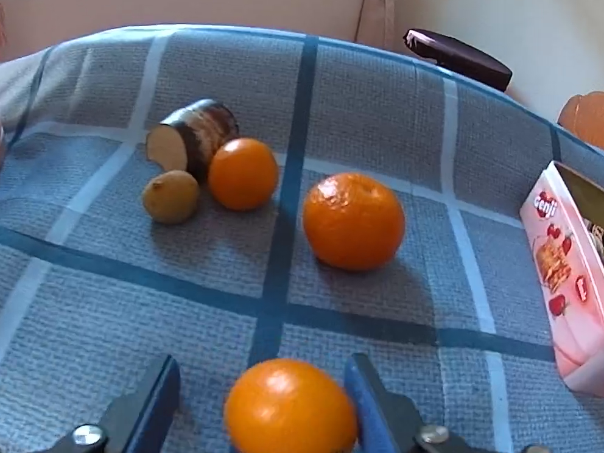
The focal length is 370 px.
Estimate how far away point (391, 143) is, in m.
0.22
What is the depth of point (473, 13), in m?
1.57
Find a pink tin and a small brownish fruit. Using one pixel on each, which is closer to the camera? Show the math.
Pink tin: pixel (575, 277), depth ≈ 14.6 cm
Small brownish fruit: pixel (171, 196), depth ≈ 16.7 cm
Compare the depths: 14.6 < 16.7
Closer to the camera: pink tin
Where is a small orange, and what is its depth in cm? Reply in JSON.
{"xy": [291, 421], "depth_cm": 9.0}
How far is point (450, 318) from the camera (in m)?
0.16
